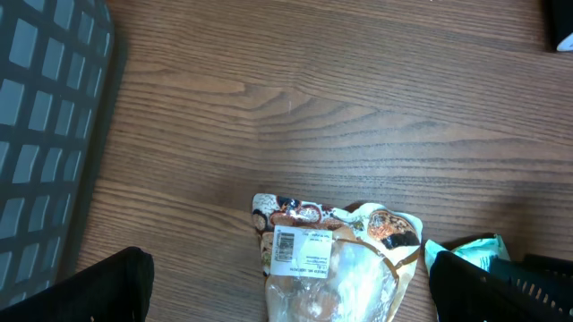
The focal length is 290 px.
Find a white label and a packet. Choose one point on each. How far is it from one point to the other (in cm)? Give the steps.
White label: pixel (301, 245), depth ≈ 24.0 cm
Packet: pixel (338, 254), depth ≈ 25.0 cm
Gap in the image plane ≈ 3.5 cm
Depth gap = 25.0 - 24.0 = 1.0 cm
Straight-line distance = √(gap in the image plane² + depth gap²) = √(3.5² + 1.0²) = 3.6 cm
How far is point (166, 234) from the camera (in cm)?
27.9
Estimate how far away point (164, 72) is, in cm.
28.9
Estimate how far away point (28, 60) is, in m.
0.170
